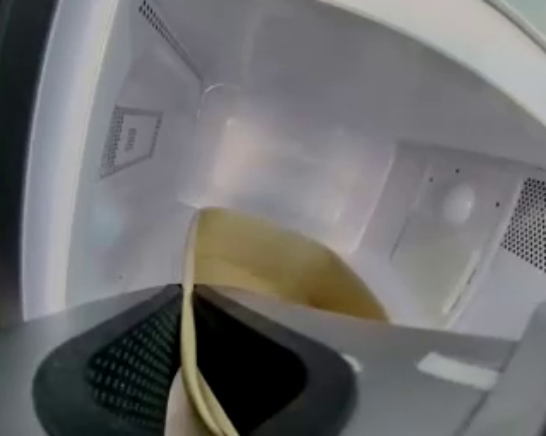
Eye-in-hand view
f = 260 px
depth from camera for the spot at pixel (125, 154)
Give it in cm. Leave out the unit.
18.1
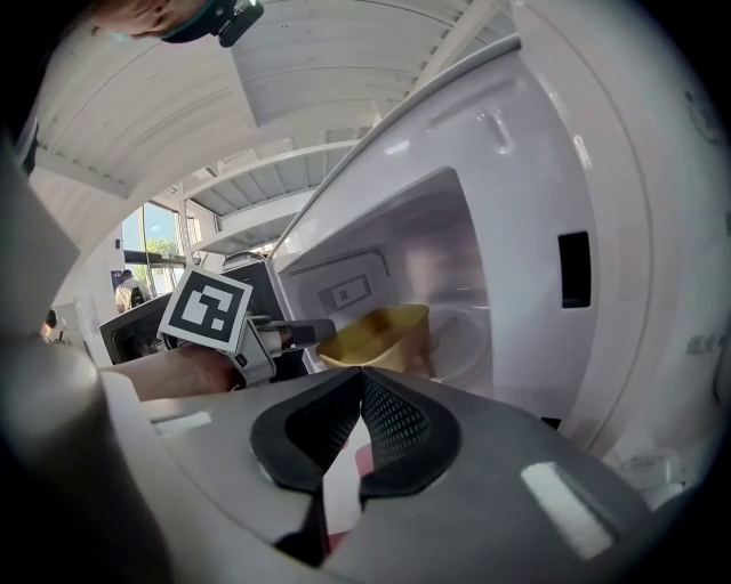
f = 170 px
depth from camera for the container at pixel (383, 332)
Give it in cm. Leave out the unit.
30.0
